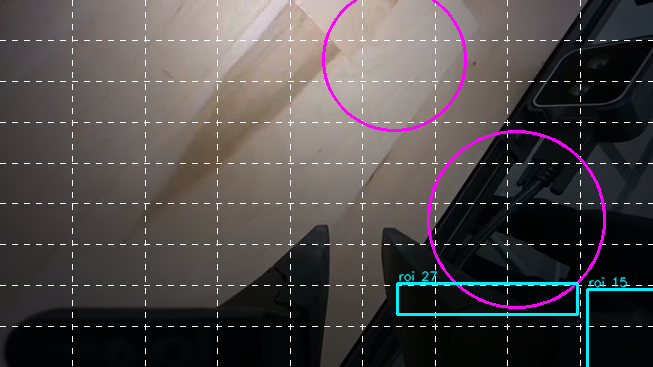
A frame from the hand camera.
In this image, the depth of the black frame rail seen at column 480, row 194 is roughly 7.6in.
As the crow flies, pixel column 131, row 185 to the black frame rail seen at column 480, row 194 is 7.0in.
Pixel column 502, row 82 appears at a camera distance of 7.5in.
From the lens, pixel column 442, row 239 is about 7.4in away.
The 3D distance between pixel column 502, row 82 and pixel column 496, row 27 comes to 1.2in.
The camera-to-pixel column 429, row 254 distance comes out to 3.3in.
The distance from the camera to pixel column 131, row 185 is 5.1in.
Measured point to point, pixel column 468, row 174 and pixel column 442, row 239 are 1.6in apart.
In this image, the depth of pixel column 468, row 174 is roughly 7.5in.
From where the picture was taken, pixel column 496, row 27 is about 7.3in away.
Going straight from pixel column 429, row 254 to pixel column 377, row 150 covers 3.6in.
